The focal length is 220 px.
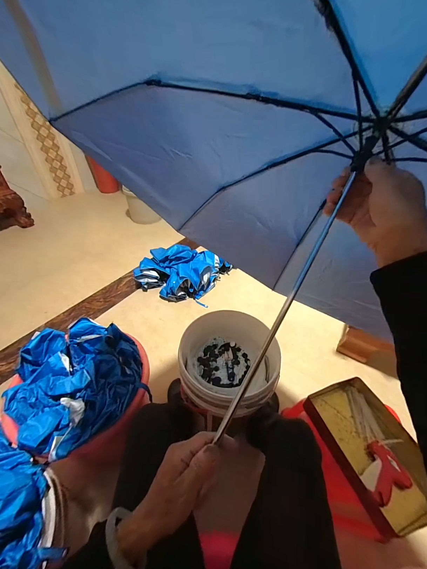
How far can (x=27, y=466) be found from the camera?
1.618 feet

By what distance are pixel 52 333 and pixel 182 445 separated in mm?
593

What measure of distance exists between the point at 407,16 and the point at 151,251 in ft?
4.790

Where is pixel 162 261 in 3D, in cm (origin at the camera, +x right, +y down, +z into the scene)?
(-34.1, -15.2, 150.6)

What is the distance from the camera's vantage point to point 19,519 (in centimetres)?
40.5

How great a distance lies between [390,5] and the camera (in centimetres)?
24.0

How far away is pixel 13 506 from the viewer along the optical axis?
1.320ft

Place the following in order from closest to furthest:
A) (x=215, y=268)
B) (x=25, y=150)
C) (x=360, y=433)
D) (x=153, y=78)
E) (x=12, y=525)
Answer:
(x=153, y=78)
(x=12, y=525)
(x=360, y=433)
(x=215, y=268)
(x=25, y=150)

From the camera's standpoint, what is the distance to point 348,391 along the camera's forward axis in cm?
70.9

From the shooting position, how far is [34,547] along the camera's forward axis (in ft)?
1.367

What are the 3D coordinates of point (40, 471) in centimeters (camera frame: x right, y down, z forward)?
(-39.3, 42.5, 51.0)

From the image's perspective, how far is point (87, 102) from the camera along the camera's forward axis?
1.192ft

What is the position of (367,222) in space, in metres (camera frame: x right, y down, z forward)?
(0.189, -0.076, 0.274)

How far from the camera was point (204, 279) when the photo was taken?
137.4 centimetres

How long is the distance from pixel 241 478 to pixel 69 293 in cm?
164.6

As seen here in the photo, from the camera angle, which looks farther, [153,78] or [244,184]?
[244,184]

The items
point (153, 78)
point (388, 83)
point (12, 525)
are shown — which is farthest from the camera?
point (12, 525)

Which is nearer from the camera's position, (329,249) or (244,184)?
(244,184)

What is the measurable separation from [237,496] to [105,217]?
6.824ft

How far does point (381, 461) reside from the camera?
56.0 centimetres

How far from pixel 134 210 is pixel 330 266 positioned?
1.765m

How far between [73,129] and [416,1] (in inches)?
18.72

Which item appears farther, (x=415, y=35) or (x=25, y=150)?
(x=25, y=150)
